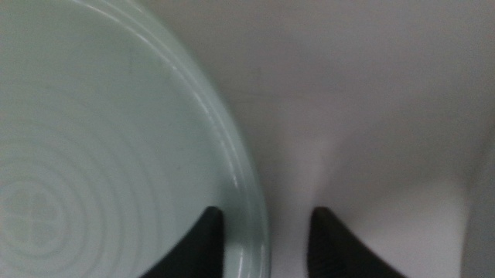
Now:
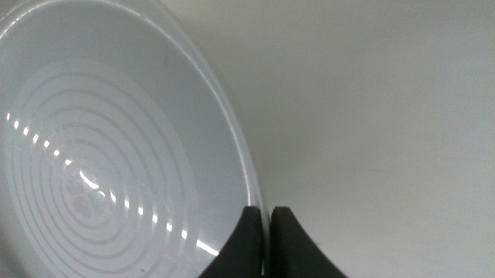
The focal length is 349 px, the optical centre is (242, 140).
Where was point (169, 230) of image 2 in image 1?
out of view
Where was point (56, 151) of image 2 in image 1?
out of view
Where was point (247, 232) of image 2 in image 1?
on the gripper
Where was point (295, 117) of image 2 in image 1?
out of view
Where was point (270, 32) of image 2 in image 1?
out of view
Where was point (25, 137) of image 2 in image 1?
out of view
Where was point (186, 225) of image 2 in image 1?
out of view
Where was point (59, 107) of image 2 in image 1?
out of view
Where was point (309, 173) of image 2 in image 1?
out of view
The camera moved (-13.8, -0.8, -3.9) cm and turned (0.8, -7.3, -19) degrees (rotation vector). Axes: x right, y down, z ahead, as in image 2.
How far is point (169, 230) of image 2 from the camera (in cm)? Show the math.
In image 1: out of view, so can't triangulate
Depth ~ 14.0 cm
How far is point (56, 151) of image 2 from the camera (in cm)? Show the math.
In image 1: out of view, so can't triangulate
Depth ~ 15.0 cm
